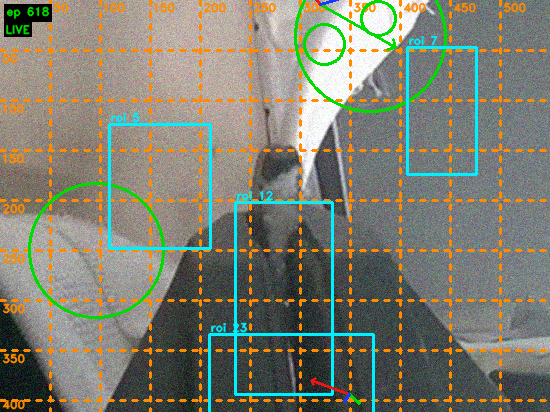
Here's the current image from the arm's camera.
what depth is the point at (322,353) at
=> 0.067 m
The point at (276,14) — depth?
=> 0.442 m
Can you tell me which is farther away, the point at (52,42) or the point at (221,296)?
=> The point at (52,42)
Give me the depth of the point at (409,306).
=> 0.068 m
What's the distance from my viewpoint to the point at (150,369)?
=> 0.065 m
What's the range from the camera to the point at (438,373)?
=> 0.062 m
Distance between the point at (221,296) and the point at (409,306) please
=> 0.016 m
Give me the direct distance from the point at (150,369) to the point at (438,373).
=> 0.023 m
